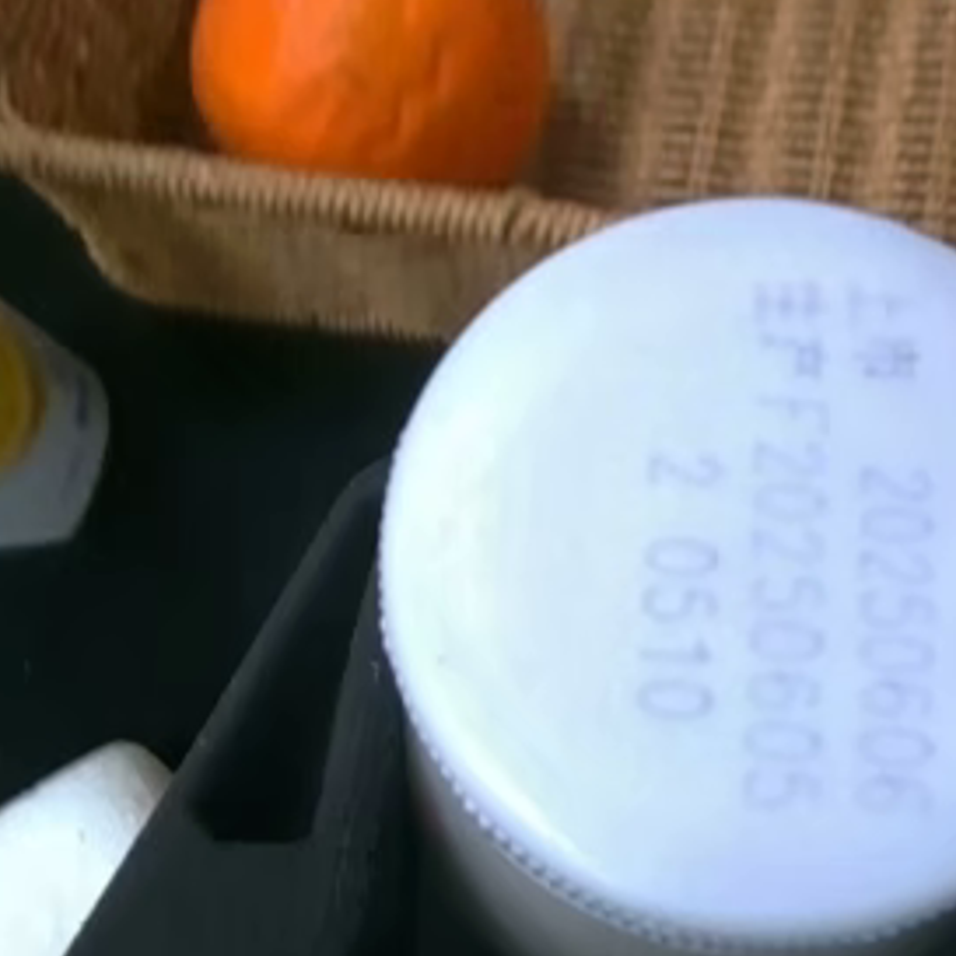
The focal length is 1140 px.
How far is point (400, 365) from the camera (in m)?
0.281
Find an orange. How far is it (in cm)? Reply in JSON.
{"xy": [369, 26], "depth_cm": 21.9}
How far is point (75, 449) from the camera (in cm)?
27.1
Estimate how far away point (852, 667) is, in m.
0.073
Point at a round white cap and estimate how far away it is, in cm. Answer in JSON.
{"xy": [772, 593], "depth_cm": 7.5}
